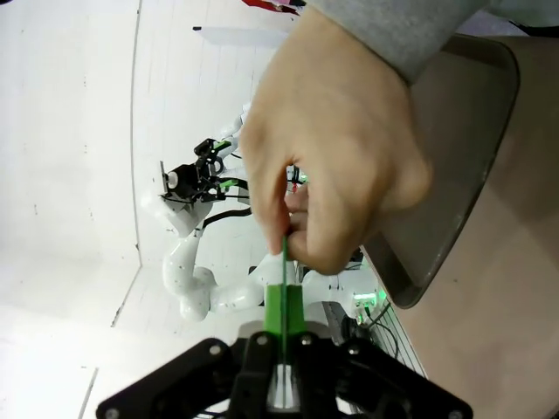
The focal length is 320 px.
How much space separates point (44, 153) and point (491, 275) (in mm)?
4013

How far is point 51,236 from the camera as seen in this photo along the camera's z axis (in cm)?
334.4

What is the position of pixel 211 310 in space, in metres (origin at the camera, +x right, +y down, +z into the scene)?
(-0.248, 0.340, 1.091)

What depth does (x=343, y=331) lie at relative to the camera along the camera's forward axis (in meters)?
1.231

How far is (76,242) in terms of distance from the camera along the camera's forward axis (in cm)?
341.3

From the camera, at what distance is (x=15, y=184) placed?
296.4cm

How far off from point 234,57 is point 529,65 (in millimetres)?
2841

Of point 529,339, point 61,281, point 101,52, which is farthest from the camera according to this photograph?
point 61,281

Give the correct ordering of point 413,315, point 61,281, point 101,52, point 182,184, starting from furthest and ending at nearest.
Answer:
1. point 61,281
2. point 101,52
3. point 182,184
4. point 413,315

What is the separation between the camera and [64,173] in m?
3.007

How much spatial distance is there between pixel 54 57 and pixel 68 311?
277.5cm

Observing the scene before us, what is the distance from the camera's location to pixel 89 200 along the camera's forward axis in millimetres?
3191

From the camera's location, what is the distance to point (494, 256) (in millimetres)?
379

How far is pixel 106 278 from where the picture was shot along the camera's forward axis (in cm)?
333.7

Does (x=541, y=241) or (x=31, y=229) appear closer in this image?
(x=541, y=241)

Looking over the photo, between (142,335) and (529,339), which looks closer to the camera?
(529,339)

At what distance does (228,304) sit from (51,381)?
2390 mm

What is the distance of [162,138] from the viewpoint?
2.981 metres

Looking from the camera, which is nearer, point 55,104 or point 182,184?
point 182,184

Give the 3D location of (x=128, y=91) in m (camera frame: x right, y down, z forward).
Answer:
(-1.514, -1.267, 2.717)

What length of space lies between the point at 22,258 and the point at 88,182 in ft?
5.455

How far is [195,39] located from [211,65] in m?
0.309

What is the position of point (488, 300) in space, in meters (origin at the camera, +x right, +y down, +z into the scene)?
(0.309, 0.123, 0.379)
